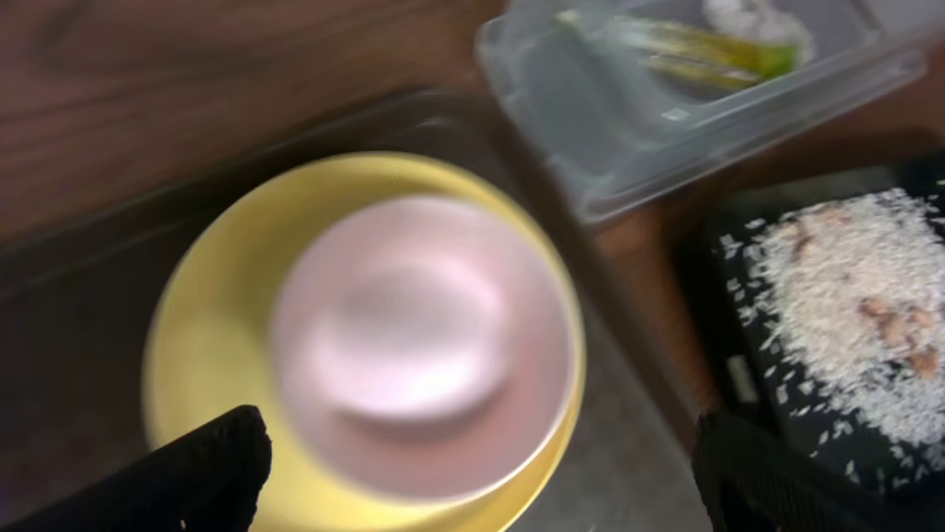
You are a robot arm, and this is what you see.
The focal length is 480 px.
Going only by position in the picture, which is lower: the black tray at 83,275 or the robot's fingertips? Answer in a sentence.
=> The robot's fingertips are lower in the picture.
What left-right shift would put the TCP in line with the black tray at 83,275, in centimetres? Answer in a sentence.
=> The lateral move that lines the hand up with the black tray at 83,275 is 17.5 centimetres left.
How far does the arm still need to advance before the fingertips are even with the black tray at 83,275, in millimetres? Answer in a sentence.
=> The along-axis distance from the fingertips to the black tray at 83,275 works out to 118 millimetres.
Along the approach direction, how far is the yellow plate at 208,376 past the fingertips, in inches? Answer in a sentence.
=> The axial distance from the jaws to the yellow plate at 208,376 is 3.4 inches.
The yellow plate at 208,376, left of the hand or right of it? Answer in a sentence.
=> The side of the gripper that the yellow plate at 208,376 is on is the left.
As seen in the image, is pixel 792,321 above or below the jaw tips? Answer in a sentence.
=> Pixel 792,321 appears above the jaw tips in the image.
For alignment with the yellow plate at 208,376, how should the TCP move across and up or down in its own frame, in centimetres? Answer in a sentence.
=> To center the yellow plate at 208,376 on the tool axis, the gripper moves 11.0 centimetres left and 5.6 centimetres down.
